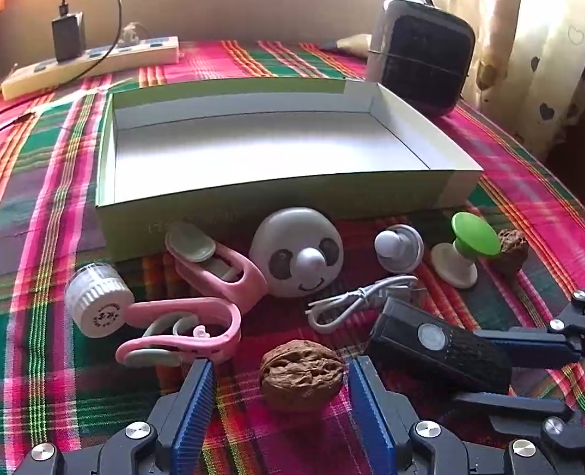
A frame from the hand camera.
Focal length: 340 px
Operator: whether the small grey knob at (x=399, y=250) is farther from the viewer than the small black-grilled heater at (x=424, y=56)
Yes or no?
Robot: No.
Operator: Assess if the surface at (x=33, y=458) is at a larger distance from the camera than the surface at (x=250, y=329). Yes or no?
Robot: No.
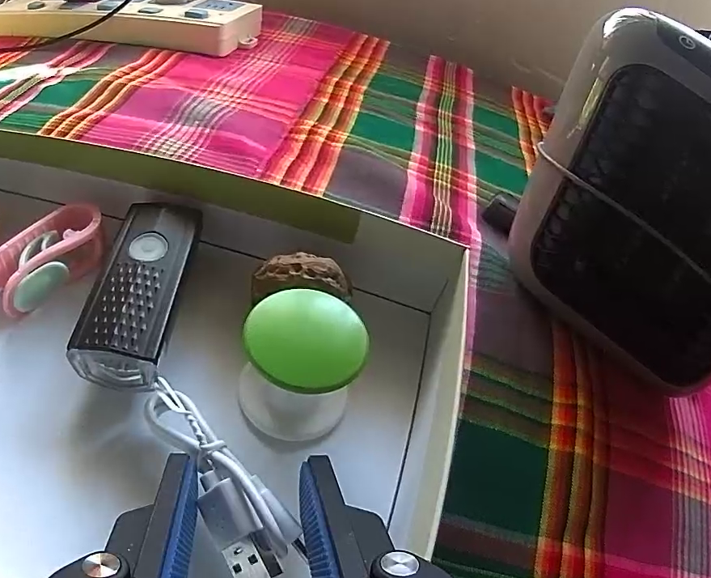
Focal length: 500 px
Operator: whether the surface at (x=162, y=278) is farther from the viewer than the surface at (x=622, y=436)
Yes or no?
Robot: No.
Operator: Assess if the surface at (x=471, y=32) is at a larger distance from the camera than the surface at (x=653, y=329). Yes or no?
Robot: Yes.
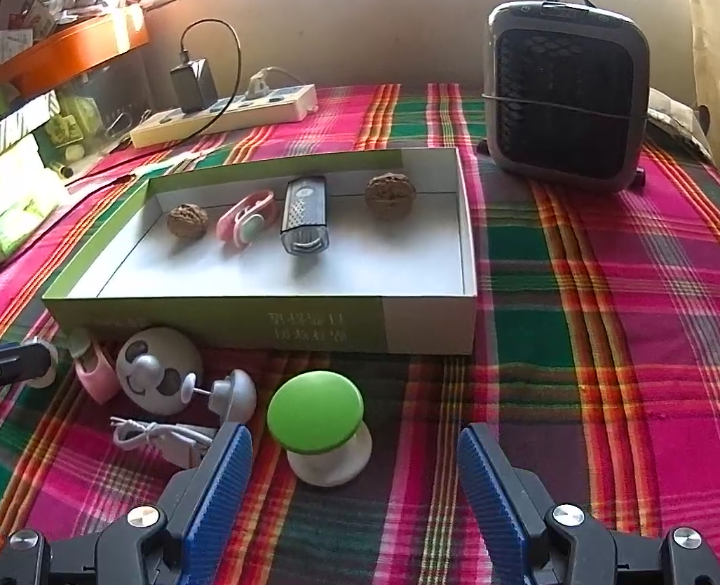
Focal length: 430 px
Operator: whether the dark grey fan at (x=565, y=90) is farther from the viewer than the green-topped white knob at (x=317, y=417)
Yes or no?
Robot: Yes.
Operator: Assess if the white round toy at (x=158, y=371) is at a larger distance from the camera than the surface at (x=172, y=507). Yes or no?
Robot: Yes.
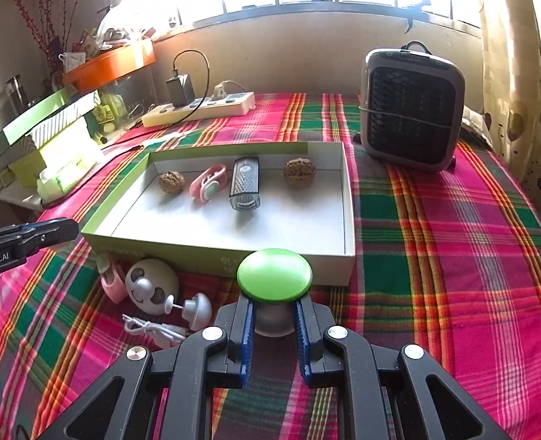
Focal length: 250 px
Operator: whether the heater at (x=411, y=111) is farther from the viewer than the surface at (x=164, y=336)
Yes or no?
Robot: Yes.
Operator: Assess if the white panda-face gadget at (x=151, y=284) is at a larger distance from the camera than the pink clip at (x=208, y=184). Yes or no?
Robot: No.
